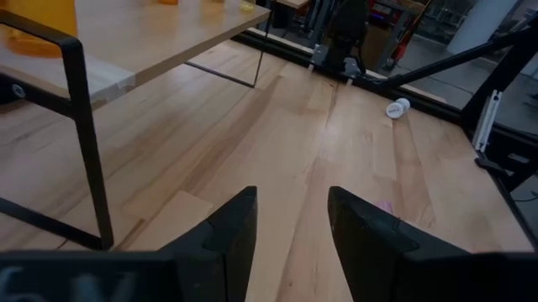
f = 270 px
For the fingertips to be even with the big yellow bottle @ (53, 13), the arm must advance 8.4 centimetres.
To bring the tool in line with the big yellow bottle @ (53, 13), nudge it left.
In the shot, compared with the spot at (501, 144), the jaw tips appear lower.
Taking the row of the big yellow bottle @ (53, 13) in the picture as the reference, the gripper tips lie below it.
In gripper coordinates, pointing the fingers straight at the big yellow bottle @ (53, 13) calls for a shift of 14.1 centimetres left and 8.0 centimetres up.
